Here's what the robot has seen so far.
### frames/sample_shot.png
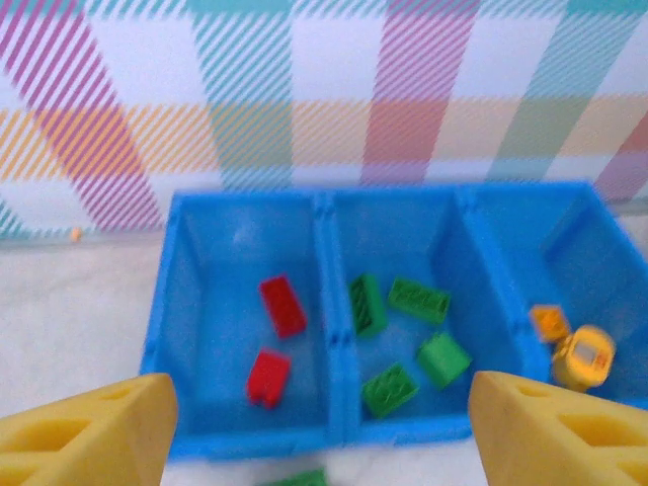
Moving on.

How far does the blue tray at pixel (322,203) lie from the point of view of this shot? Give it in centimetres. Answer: I'd say 40.2 centimetres.
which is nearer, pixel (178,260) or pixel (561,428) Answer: Pixel (561,428), I think.
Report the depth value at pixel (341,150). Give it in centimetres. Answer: 47.8 centimetres, roughly.
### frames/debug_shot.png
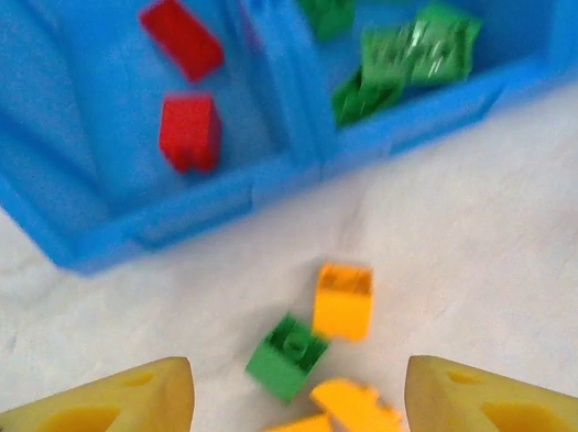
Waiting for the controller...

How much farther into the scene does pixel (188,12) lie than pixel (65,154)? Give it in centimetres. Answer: Roughly 4.8 centimetres farther from the camera.
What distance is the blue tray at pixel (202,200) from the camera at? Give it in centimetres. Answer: Estimated at 23.5 centimetres.
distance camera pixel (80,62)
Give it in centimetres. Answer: Somewhere near 33.5 centimetres.
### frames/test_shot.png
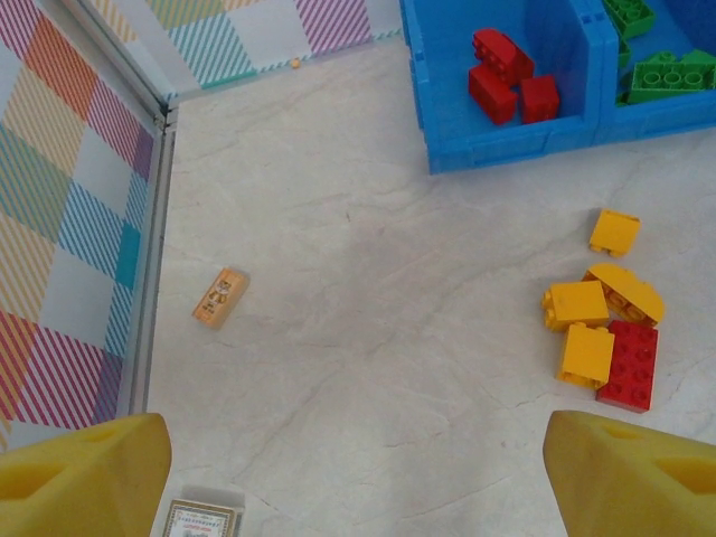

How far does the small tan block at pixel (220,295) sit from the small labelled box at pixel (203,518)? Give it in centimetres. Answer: It comes to 19.9 centimetres.
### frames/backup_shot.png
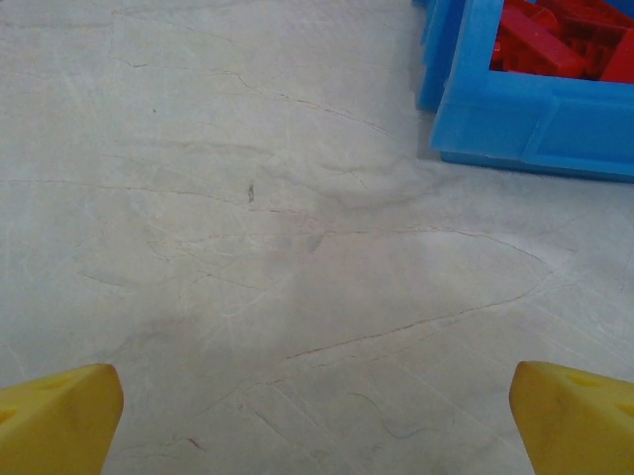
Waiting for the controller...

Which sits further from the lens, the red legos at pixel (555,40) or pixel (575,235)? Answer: It would be the red legos at pixel (555,40).
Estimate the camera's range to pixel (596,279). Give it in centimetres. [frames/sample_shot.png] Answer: Pixel (596,279) sits about 43.1 centimetres away.
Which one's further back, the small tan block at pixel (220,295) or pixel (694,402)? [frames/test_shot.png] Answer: The farther one is the small tan block at pixel (220,295).
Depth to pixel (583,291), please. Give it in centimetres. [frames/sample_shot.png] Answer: It's roughly 44.8 centimetres from the lens.
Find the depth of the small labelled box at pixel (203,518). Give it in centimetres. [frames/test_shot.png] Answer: Roughly 35.3 centimetres.
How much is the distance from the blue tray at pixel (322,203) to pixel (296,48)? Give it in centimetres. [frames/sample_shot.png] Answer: I'd say 15.0 centimetres.
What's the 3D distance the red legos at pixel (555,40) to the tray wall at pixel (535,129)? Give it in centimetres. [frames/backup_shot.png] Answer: Estimated: 9.1 centimetres.
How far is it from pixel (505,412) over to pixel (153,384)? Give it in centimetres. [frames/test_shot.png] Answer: Approximately 33.2 centimetres.
